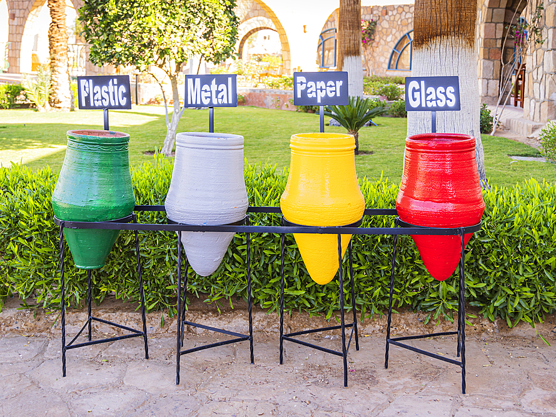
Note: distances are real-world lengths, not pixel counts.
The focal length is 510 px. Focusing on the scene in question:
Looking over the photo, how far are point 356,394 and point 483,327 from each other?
0.91 metres

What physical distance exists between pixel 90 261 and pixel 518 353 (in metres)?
2.13

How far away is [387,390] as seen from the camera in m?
2.22

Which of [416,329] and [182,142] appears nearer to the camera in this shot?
[182,142]

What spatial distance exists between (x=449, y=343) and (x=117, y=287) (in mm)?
1775

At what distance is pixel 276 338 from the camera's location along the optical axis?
2723 millimetres

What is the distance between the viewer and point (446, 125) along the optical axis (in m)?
3.86

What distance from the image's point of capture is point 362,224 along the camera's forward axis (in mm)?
2693

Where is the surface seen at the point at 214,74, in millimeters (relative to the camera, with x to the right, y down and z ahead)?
(-294, -617, 2333)

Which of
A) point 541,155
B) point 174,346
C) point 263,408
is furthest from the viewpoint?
point 541,155

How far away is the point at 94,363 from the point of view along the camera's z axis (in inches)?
95.7

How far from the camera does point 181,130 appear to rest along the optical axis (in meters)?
10.5

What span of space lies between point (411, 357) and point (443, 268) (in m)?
0.52

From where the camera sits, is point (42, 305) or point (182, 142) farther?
point (42, 305)

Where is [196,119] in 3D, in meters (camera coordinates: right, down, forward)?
(-2.04, -2.24, 12.66)

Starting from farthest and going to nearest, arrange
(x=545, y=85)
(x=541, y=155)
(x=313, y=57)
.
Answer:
(x=313, y=57) > (x=545, y=85) > (x=541, y=155)

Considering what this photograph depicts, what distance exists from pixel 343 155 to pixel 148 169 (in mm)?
1512

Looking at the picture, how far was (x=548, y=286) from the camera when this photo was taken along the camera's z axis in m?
2.55

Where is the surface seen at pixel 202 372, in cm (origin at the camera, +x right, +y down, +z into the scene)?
(-35, 77, 237)

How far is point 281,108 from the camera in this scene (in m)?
16.9

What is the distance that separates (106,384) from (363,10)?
24.6 meters

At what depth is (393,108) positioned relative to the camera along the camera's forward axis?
13.8 m

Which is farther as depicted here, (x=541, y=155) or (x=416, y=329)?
(x=541, y=155)
